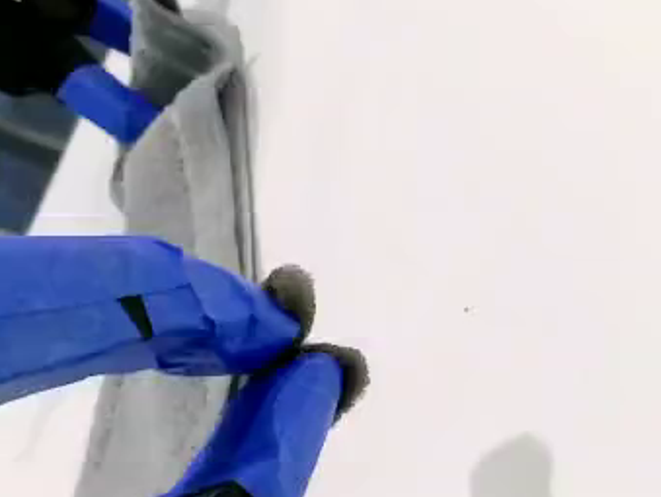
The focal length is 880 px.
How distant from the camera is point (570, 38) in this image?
0.180 meters

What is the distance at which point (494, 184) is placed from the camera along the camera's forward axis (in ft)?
0.607

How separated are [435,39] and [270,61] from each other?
0.390ft

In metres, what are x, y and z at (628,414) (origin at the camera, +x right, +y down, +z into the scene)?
(0.046, 0.026, 0.133)

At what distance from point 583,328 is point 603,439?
0.81 inches

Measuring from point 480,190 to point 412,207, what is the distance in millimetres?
25

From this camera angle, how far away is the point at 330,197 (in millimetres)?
251

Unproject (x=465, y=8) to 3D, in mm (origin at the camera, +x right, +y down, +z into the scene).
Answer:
(34, -60, 222)

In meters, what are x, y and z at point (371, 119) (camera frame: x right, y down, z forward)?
(0.011, -0.036, 0.245)

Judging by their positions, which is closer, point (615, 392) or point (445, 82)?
point (615, 392)

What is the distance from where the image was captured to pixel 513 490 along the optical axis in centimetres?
14.8

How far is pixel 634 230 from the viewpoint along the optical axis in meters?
0.145

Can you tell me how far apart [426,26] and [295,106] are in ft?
0.239

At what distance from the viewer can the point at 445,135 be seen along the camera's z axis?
0.208m

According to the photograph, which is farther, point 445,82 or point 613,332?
point 445,82

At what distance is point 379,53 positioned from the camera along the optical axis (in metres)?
0.257

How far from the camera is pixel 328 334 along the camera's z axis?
22.4 cm

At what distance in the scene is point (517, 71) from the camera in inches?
7.56

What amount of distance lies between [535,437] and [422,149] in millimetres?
90

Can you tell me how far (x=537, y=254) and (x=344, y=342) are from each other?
66 mm
